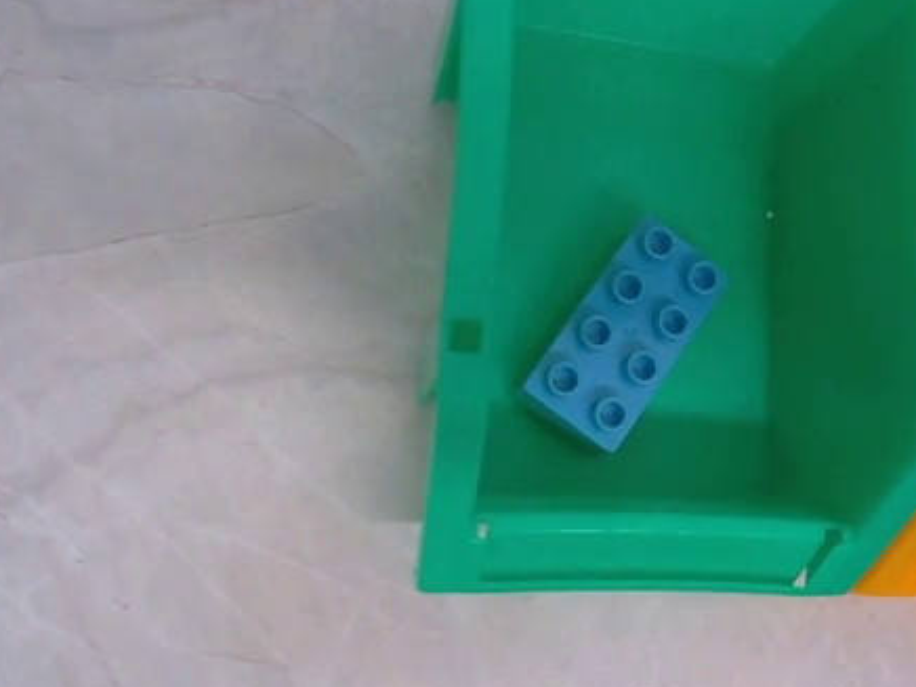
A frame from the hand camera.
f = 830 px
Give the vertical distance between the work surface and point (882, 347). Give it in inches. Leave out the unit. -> 2.0
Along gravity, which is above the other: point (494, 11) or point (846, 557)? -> point (494, 11)
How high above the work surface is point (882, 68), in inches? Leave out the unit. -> 2.1
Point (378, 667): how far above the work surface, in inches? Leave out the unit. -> 0.0
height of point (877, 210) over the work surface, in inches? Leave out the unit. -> 1.9
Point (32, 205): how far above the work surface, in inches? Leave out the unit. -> 0.0
